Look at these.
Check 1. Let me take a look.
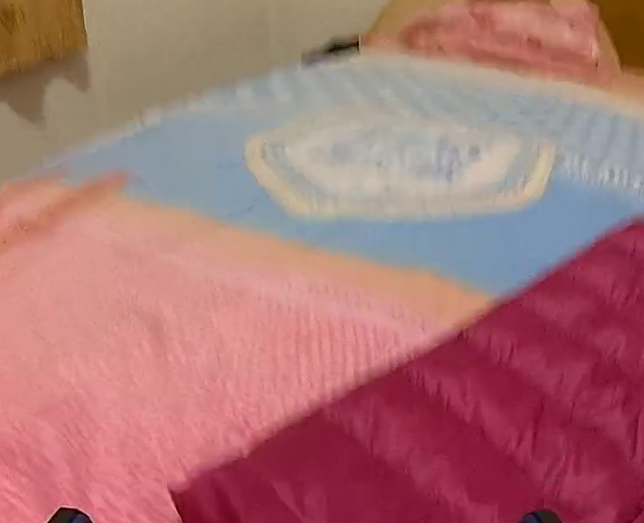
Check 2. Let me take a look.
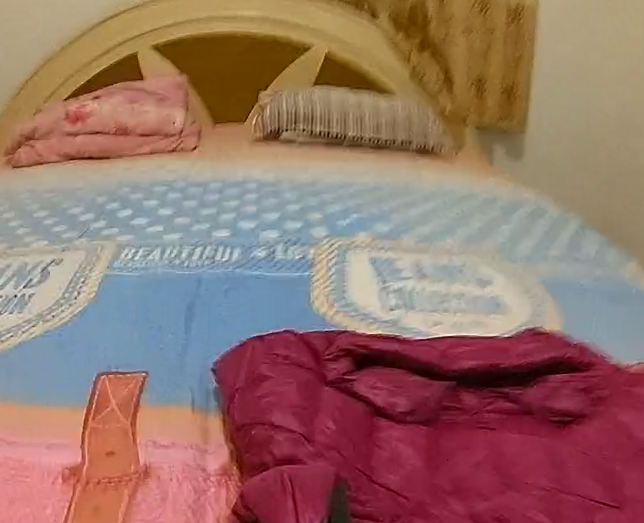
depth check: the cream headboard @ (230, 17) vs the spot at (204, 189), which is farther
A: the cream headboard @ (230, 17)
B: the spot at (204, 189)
A
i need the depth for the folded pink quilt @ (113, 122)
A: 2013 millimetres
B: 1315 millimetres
B
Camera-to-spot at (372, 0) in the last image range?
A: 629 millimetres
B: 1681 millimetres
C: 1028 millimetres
B
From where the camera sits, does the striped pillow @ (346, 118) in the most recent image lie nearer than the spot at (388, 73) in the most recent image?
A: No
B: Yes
B
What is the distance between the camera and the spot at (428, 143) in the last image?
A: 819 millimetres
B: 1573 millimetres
B
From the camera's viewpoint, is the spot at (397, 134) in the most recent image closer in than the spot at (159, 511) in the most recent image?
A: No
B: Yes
A
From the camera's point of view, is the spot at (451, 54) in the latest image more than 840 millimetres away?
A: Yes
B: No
A
